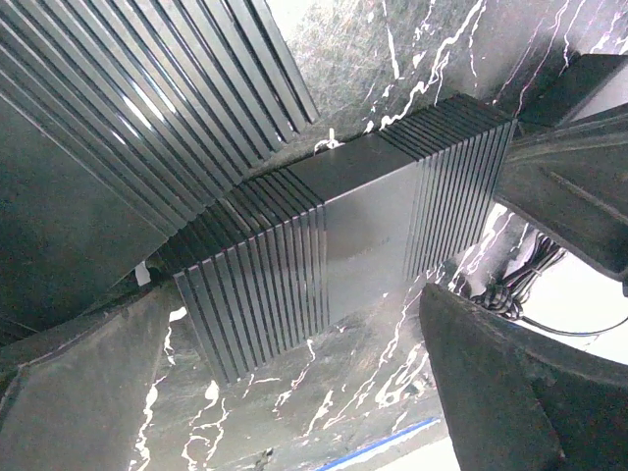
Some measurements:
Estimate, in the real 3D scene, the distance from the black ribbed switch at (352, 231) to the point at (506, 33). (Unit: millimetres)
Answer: ~108 mm
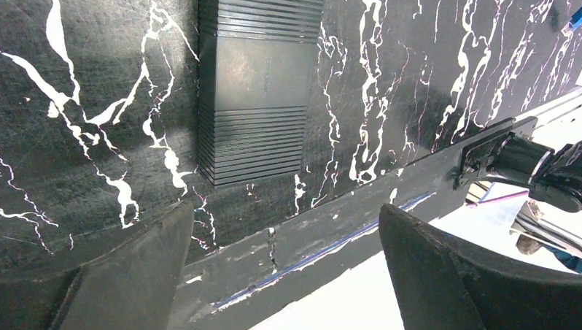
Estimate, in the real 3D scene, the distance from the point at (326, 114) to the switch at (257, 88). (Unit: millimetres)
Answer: ~89 mm
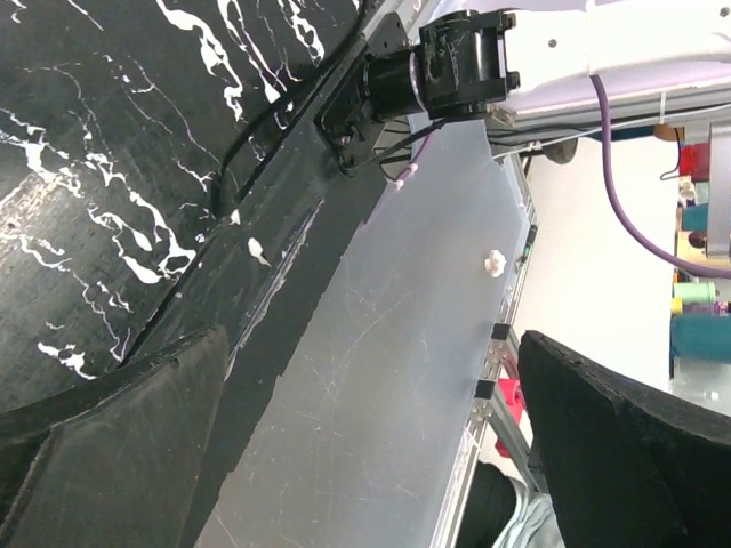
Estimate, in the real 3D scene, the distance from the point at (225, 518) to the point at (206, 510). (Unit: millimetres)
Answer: ~21 mm
